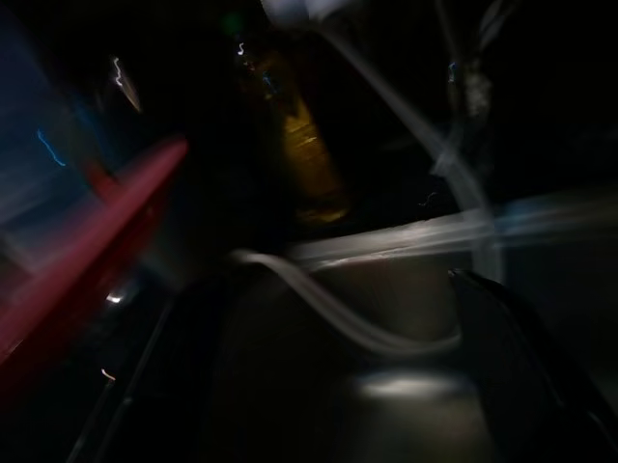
[INFO] depth reading for the spot at (248, 90): 45.8 cm
[INFO] the spot at (323, 305) depth value: 45.4 cm
[INFO] the spot at (422, 313) z distance from camera: 42.4 cm
[INFO] the spot at (255, 276) observed depth: 46.1 cm
[INFO] line length the spot at (353, 233) to the spot at (323, 305): 9.1 cm
